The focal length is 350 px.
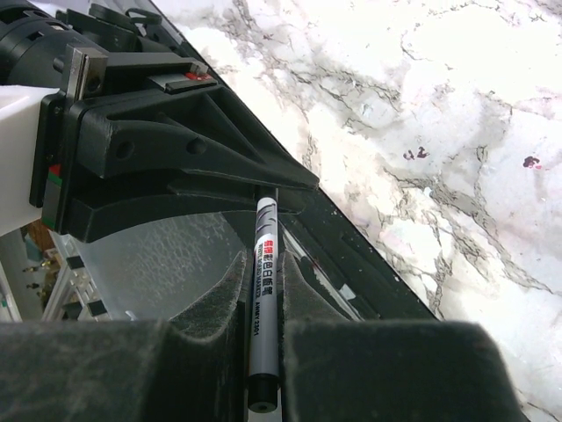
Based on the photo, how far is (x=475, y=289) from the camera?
28.1 centimetres

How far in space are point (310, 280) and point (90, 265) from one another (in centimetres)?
53.7

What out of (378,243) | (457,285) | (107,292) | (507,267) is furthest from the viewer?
(107,292)

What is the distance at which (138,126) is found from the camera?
0.401 ft

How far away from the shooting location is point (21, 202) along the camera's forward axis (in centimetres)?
13.0

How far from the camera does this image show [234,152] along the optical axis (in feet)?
0.54

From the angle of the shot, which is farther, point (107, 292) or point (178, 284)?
point (107, 292)

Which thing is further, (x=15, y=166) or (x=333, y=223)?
(x=333, y=223)

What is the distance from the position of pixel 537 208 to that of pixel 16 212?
31.5cm

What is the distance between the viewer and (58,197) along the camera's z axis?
5.11 inches

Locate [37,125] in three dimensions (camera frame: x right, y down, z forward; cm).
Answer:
(-8.5, -3.0, 11.7)

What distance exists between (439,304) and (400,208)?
0.09 metres

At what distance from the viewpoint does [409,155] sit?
30.4 cm

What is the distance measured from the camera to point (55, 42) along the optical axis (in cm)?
14.7

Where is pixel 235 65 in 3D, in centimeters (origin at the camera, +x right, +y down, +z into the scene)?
(-5.9, -18.1, 42.0)

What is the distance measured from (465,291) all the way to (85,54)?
302mm

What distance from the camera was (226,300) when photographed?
9.3 cm

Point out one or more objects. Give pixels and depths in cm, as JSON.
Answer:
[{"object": "marker", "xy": [263, 291], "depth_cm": 11.8}]
